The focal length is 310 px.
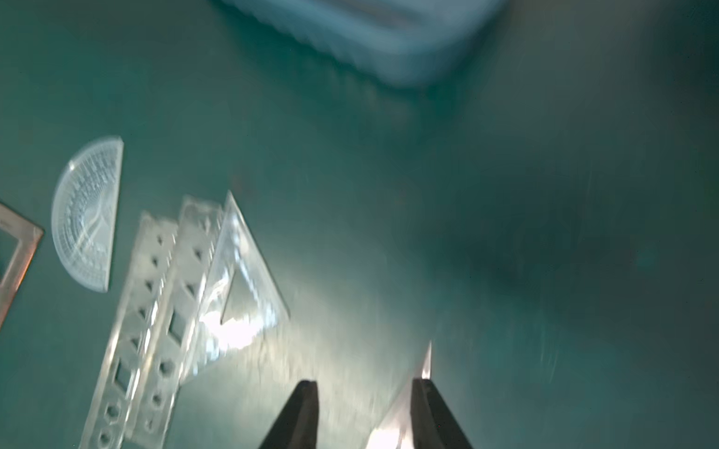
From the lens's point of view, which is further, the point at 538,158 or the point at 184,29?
the point at 184,29

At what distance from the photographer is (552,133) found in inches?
7.78

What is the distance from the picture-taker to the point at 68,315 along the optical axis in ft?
0.779

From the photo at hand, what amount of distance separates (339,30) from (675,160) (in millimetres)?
205

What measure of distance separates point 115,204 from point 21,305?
11.2 cm

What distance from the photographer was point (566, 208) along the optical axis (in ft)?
0.632

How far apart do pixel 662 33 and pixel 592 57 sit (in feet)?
0.132

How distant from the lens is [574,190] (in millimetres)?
193

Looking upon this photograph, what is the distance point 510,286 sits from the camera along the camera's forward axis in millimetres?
193

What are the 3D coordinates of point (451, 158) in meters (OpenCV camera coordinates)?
(0.060, -0.040, 0.205)

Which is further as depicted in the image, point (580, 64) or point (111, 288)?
point (111, 288)

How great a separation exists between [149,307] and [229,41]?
0.196 m

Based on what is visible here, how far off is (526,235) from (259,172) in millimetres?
181

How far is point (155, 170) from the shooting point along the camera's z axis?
0.237 meters

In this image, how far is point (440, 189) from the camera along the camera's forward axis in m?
0.205

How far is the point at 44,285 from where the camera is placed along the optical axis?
9.58 inches

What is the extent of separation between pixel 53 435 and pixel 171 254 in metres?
0.159

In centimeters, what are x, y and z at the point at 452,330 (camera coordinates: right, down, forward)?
(5.8, 6.1, 19.5)

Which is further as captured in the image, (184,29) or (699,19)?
(184,29)

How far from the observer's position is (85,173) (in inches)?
9.69

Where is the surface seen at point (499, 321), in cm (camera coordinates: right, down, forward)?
(8.4, 5.5, 19.2)
